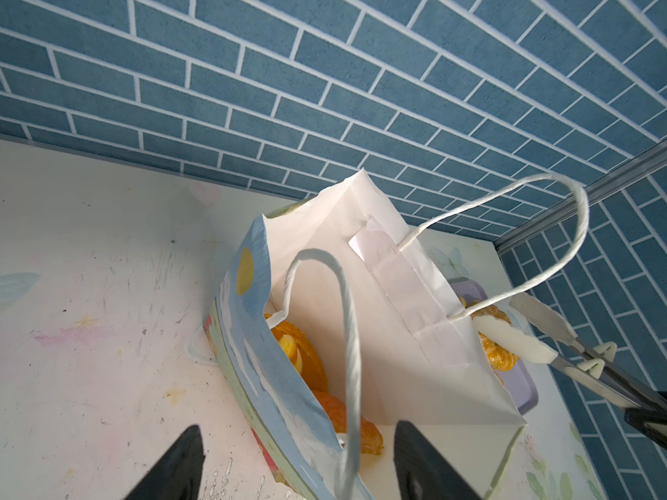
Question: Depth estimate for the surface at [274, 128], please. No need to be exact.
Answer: Approximately 46 centimeters.

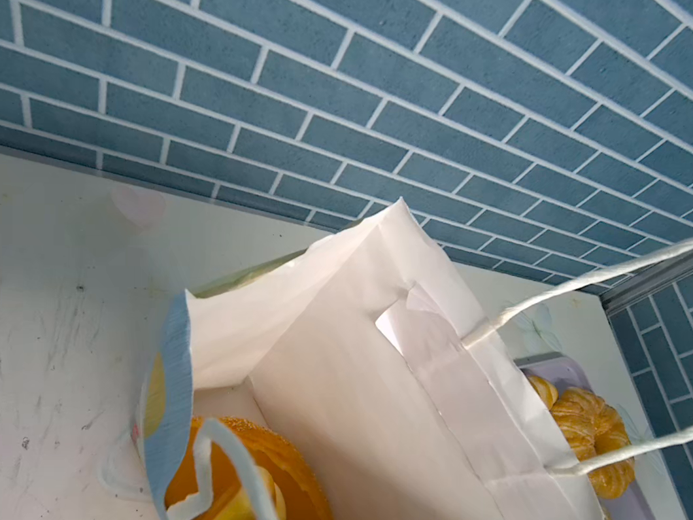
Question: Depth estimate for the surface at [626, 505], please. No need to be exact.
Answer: Approximately 60 centimeters.

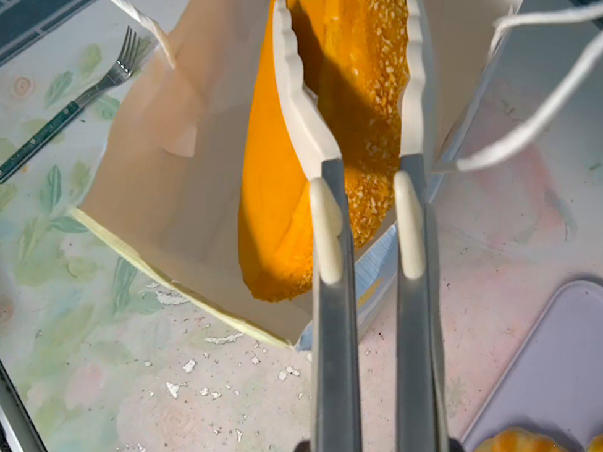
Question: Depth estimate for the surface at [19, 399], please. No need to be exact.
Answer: Approximately 47 centimeters.

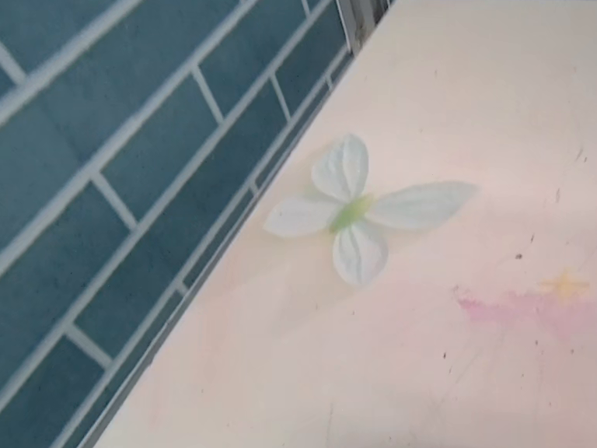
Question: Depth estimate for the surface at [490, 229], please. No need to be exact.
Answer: Approximately 26 centimeters.

